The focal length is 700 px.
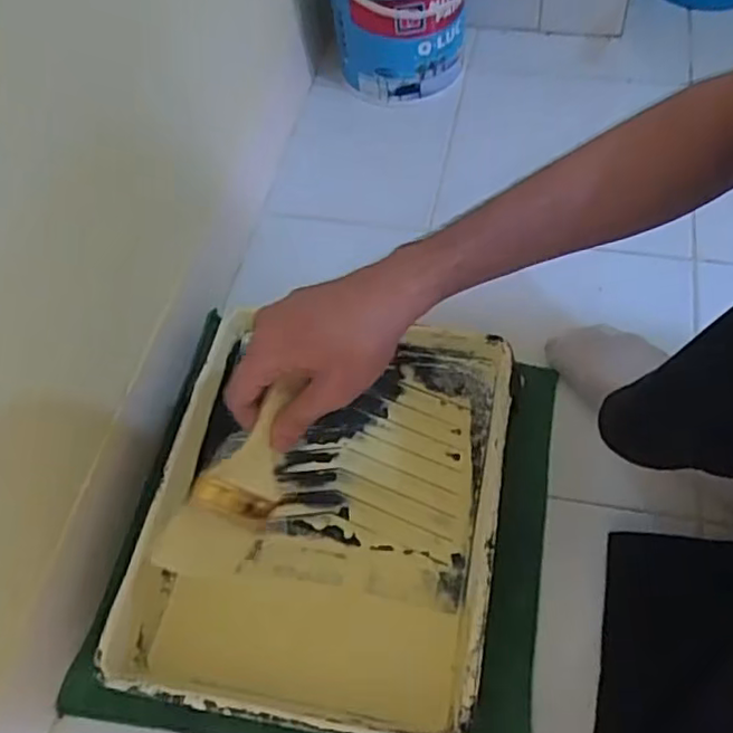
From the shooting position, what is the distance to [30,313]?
603 millimetres

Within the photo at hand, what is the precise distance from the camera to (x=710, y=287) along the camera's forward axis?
2.487ft

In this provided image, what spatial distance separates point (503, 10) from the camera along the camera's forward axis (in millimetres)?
943

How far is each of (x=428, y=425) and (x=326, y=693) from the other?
9.22 inches

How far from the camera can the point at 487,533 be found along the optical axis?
1.830 ft

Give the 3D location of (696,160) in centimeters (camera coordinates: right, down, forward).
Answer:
(19.6, -12.3, 40.0)

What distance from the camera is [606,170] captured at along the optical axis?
40.3 centimetres

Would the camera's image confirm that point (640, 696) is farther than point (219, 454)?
No

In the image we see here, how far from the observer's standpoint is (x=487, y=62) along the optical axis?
988mm

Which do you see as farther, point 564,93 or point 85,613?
point 564,93

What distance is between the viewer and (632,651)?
530mm

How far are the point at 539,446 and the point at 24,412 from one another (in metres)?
0.46

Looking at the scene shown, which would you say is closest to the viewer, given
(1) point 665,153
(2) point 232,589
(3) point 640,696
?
(1) point 665,153

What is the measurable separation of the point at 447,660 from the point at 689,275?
1.581 feet

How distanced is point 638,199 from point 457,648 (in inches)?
14.44

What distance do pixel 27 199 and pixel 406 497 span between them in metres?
0.39

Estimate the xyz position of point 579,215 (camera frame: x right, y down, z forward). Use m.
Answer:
(0.130, -0.093, 0.417)

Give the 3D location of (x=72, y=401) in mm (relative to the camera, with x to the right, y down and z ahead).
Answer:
(-263, 30, 651)

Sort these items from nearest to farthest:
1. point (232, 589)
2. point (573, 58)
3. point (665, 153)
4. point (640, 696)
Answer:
point (665, 153)
point (640, 696)
point (232, 589)
point (573, 58)

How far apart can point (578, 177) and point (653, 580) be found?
338mm

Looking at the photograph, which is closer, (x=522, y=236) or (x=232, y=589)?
(x=522, y=236)

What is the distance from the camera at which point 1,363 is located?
614 millimetres

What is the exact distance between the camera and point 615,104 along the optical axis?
0.98 m
